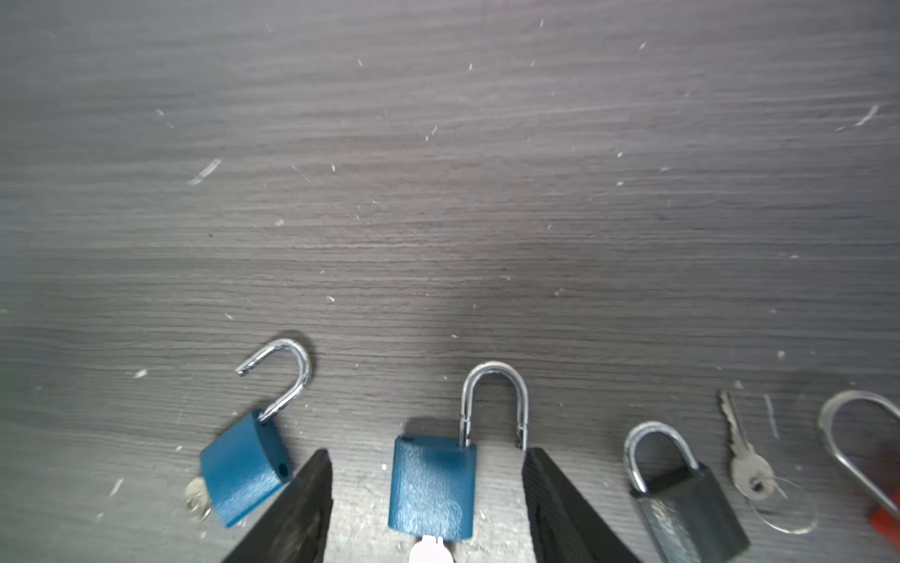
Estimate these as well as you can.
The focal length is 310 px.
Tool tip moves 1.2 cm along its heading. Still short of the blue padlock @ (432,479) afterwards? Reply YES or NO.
YES
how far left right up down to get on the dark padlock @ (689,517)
Right: 10.3 cm, then down: 4.4 cm
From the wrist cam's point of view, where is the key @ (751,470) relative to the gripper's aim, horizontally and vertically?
Right: 13.5 cm, then down: 3.6 cm
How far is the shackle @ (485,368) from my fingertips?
Approx. 6.2 cm
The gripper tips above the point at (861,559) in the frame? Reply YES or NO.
YES
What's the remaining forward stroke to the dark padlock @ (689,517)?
Approx. 0.9 cm
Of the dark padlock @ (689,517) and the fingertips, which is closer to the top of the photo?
The fingertips
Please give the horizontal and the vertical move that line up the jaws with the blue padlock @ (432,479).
Right: 0.3 cm, then down: 4.5 cm
